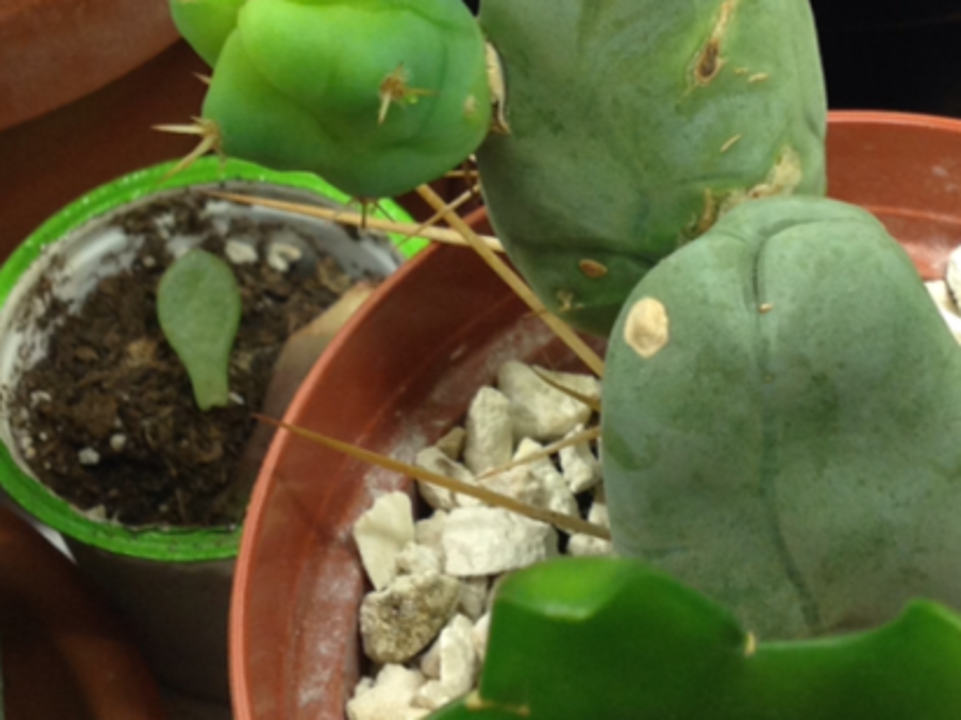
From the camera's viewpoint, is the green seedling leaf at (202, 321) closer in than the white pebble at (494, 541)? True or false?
False.
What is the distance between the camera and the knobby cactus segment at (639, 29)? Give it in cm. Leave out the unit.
24.8
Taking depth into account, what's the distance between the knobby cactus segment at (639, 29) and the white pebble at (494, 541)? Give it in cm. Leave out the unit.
10.0
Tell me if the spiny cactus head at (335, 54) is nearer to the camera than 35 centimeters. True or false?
True.
